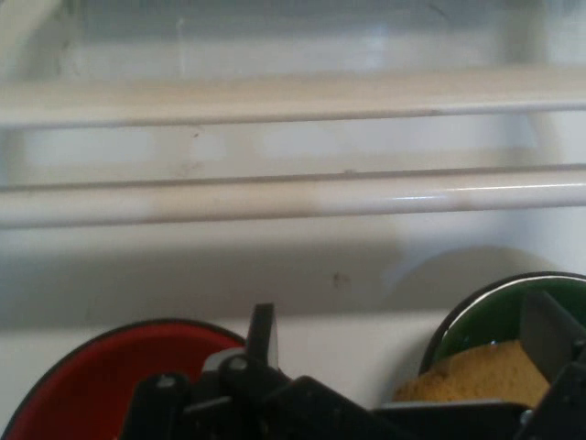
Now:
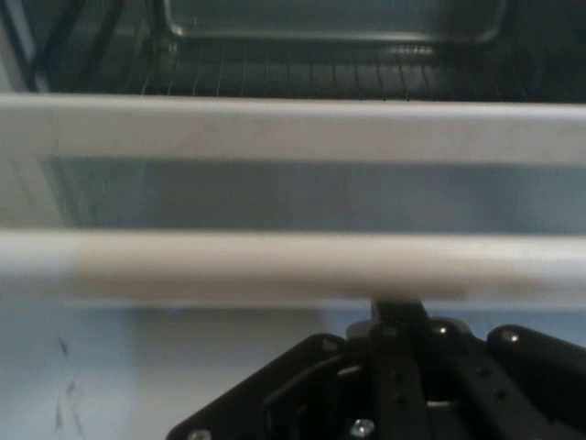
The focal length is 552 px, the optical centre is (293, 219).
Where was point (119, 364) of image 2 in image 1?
[99, 25]
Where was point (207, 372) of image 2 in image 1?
[181, 30]
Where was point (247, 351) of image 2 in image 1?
[217, 13]
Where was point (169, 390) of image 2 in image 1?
[147, 45]
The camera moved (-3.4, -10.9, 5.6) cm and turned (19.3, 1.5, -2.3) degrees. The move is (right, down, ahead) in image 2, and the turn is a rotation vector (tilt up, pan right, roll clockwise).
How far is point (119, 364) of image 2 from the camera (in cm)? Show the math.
Match in image 1: (99, 25)
Lens distortion: small
Corrected for the turn = (99, 25) rotated by (-19.3, -1.5, 2.3) degrees = (98, 210)
Shift in y = 210 − 364 = -154 px
Pixels from centre = 210 − 219 = -9 px
Depth = (focal length × move down − pixels from centre × move ahead) ÷ shift = (552 × (-10.9) − (-9) × 5.6) ÷ (-154) = (-6016.8 − (-50.4)) ÷ (-154) = -5966.4 ÷ (-154) = 38.7 cm
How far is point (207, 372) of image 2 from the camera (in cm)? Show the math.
Match in image 1: (181, 30)
Lens distortion: small
Corrected for the turn = (181, 30) rotated by (-19.3, -1.5, 2.3) degrees = (176, 218)
Shift in y = 218 − 372 = -154 px
Pixels from centre = 218 − 219 = -1 px
Depth = (focal length × move down − pixels from centre × move ahead) ÷ shift = (552 × (-10.9) − (-1) × 5.6) ÷ (-154) = (-6016.8 − (-5.6)) ÷ (-154) = -6011.2 ÷ (-154) = 39.0 cm
